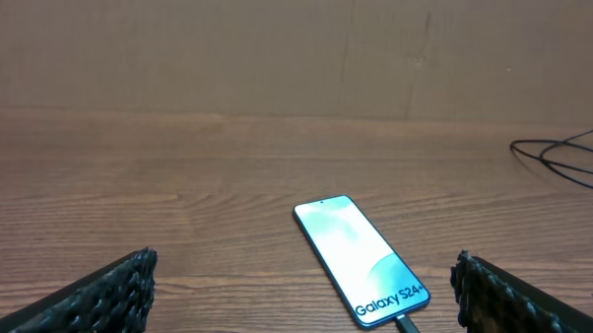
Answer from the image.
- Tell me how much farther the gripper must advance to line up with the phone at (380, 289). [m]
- The axial distance from the jaws to the phone at (380, 289) is 0.131 m.
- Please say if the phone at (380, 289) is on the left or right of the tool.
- Horizontally, the phone at (380, 289) is offset from the gripper to the right.
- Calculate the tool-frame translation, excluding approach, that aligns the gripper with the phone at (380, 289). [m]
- The sideways and vertical offset from the gripper's axis to the phone at (380, 289) is 0.065 m to the right and 0.157 m down.
